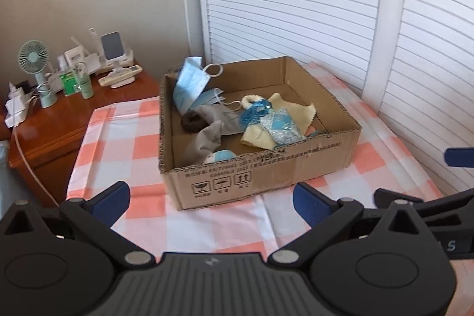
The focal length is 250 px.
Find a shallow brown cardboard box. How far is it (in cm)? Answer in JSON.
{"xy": [256, 171], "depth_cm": 27.6}
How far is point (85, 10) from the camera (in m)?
0.752
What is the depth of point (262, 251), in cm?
24.8
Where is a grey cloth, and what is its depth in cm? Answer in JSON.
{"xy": [213, 113], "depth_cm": 37.6}
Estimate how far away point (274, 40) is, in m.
0.700
